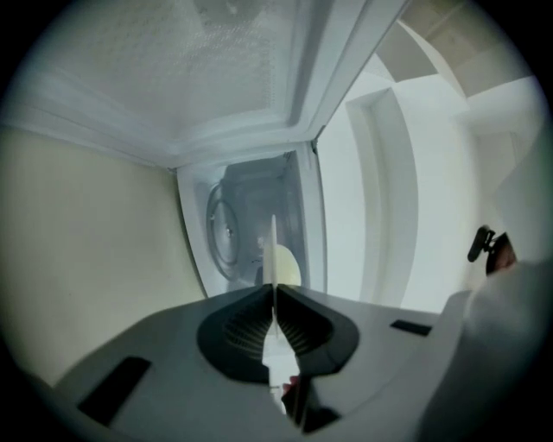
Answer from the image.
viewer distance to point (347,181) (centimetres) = 50
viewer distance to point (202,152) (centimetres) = 17
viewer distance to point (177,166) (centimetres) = 19
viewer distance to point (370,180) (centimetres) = 50
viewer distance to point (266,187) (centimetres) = 44
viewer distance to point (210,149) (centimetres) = 17
